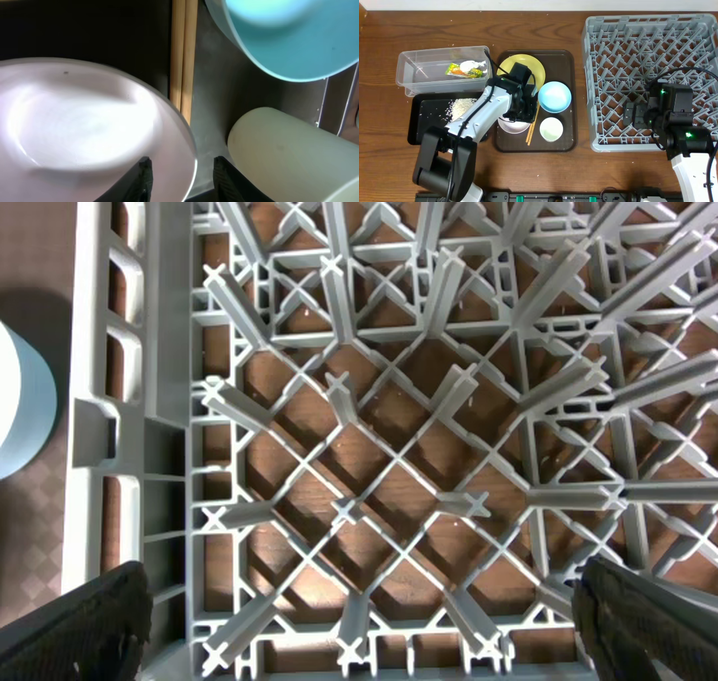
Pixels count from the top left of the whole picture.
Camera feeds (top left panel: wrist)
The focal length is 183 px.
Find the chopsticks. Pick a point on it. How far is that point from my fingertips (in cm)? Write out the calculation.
Where the fingertips would meet: at (179, 165), depth ≈ 9.5 cm
Chopsticks: at (183, 56), depth ≈ 11.8 cm
Forward = object depth - fingertip depth = 11.8 - 9.5 = 2.3 cm
Right of the fingertips ≈ 0.3 cm
Down from the fingertips ≈ -6.3 cm
Straight-line distance = sqrt(forward^2 + right^2 + down^2) = sqrt(2.3^2 + 0.3^2 + (-6.3)^2) = 6.7 cm
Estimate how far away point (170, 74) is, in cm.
12.2
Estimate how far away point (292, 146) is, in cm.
10.5
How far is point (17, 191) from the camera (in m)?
0.108
